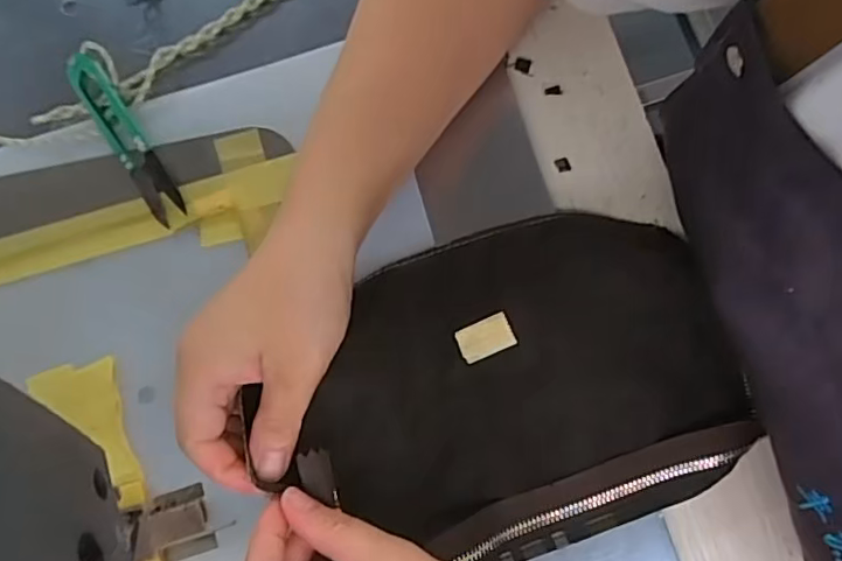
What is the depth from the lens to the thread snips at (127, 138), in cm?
35.7
